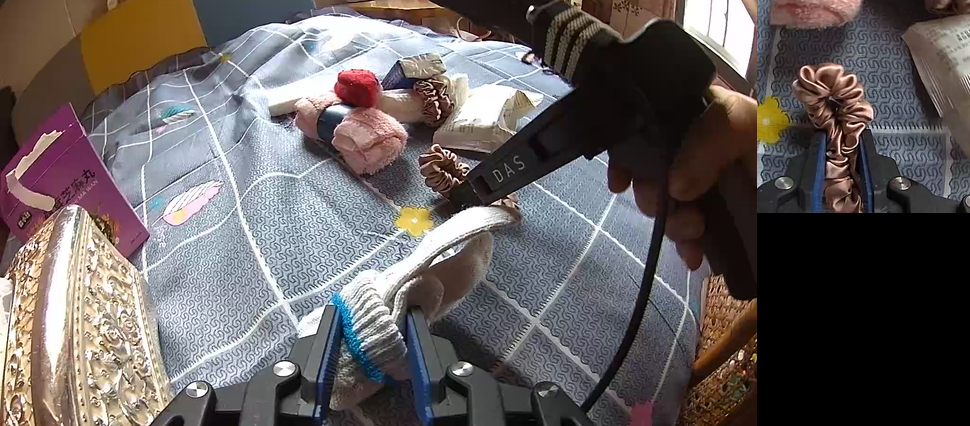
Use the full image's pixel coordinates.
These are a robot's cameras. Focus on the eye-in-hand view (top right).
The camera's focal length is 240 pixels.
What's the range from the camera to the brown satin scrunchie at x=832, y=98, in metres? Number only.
0.113
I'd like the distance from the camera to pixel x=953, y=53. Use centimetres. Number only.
11.7
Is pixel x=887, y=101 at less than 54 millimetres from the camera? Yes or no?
No.
